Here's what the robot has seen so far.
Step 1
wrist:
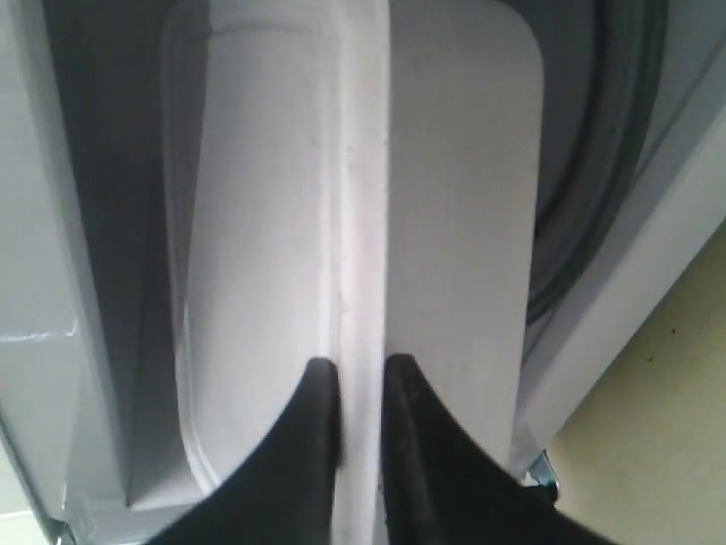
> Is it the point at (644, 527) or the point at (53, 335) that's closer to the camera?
the point at (53, 335)
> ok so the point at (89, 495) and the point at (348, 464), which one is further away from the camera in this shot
the point at (89, 495)
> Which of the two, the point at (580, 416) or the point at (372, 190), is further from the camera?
the point at (580, 416)
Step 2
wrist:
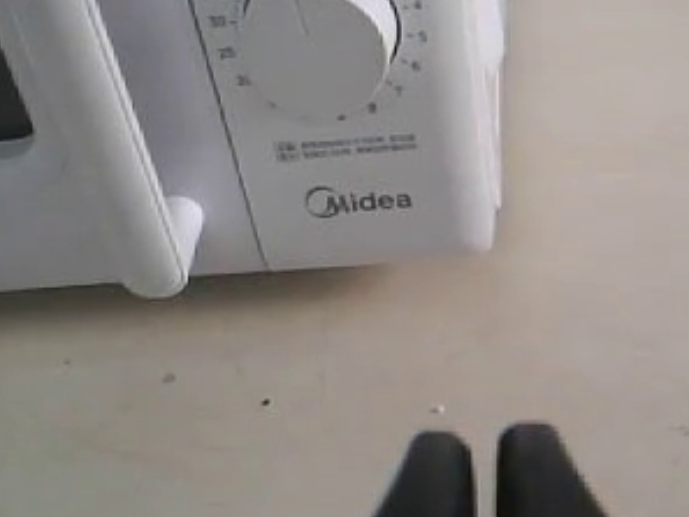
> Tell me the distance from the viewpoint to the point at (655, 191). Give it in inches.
17.2 inches
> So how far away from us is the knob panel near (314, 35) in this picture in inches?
12.9 inches
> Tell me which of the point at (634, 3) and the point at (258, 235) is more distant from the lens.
the point at (634, 3)
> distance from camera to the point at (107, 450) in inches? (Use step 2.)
15.2 inches
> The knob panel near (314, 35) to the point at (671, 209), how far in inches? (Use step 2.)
6.8 inches
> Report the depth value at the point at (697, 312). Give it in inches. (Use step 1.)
8.9 inches
